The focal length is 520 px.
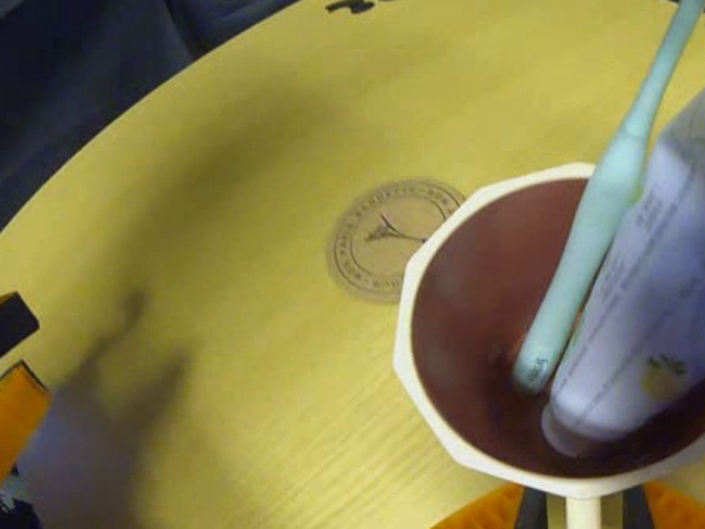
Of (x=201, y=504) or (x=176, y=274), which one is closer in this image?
(x=201, y=504)

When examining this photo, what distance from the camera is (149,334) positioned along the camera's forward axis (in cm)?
35.6

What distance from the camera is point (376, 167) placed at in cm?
34.2

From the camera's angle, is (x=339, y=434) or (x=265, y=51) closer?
(x=339, y=434)

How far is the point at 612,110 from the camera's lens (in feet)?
0.921

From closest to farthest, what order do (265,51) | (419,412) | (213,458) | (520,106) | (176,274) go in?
(419,412) < (213,458) < (520,106) < (176,274) < (265,51)

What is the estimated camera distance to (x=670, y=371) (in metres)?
0.078

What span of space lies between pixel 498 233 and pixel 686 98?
0.249 meters

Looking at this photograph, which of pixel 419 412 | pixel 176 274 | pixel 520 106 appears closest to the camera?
pixel 419 412

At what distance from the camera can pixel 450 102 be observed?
1.154 ft

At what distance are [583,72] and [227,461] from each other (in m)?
0.369

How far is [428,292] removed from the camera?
0.111 metres

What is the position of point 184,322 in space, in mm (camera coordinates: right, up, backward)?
(-122, -43, -344)

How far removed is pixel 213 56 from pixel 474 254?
63.6 centimetres

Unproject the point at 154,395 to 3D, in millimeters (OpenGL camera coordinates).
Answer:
(-145, -95, -324)

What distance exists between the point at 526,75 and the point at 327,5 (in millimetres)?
353

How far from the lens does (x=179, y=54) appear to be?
0.885 m

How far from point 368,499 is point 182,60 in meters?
0.947

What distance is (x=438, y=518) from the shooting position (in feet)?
0.658

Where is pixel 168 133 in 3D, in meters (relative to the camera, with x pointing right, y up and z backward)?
(-0.219, 0.153, -0.531)

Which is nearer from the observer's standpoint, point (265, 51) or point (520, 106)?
point (520, 106)

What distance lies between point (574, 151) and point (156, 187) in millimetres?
380

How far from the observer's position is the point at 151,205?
0.453 m
